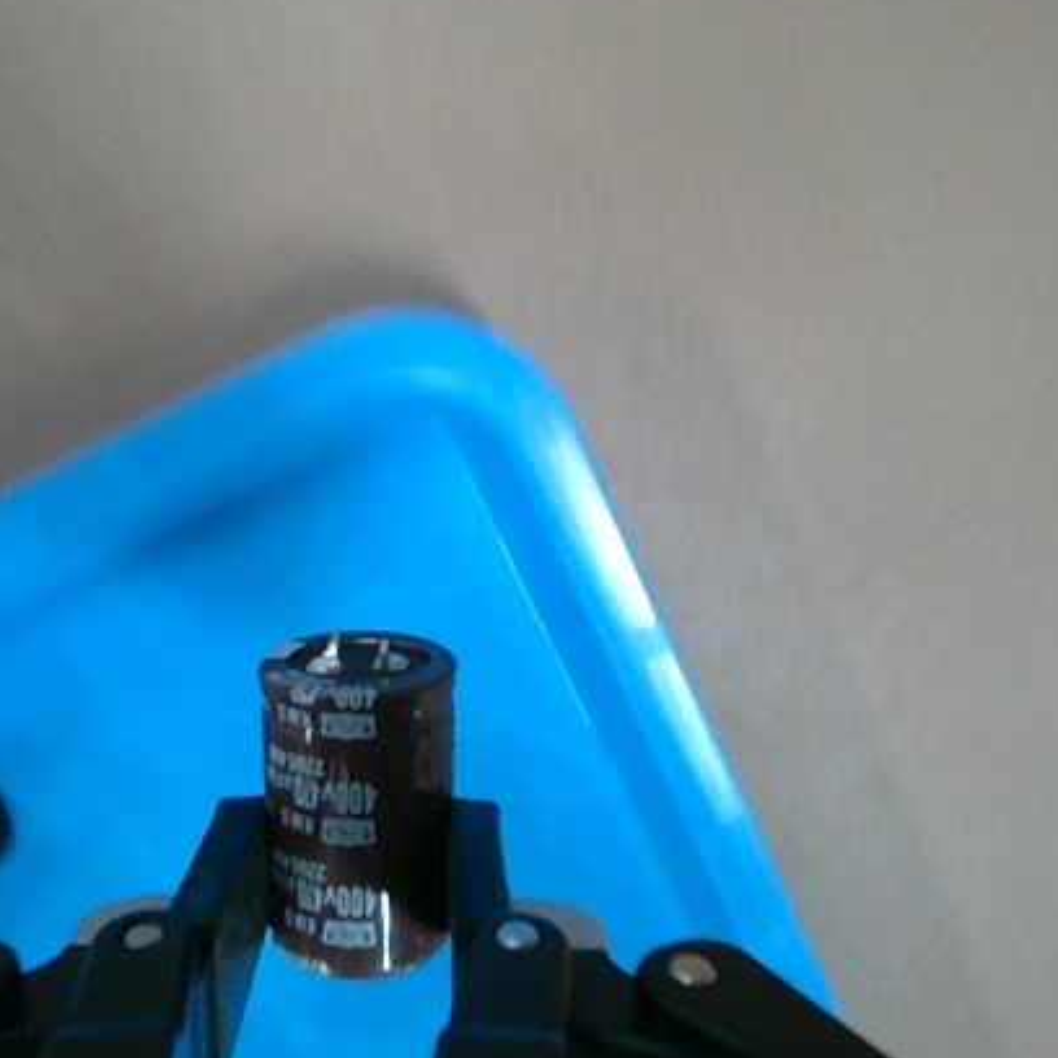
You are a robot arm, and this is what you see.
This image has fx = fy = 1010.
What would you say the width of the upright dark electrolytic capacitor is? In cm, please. A grasp on the upright dark electrolytic capacitor requires a jaw opening of about 2.7 centimetres.
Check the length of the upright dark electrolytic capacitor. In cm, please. End to end, the upright dark electrolytic capacitor spans about 5.1 centimetres.
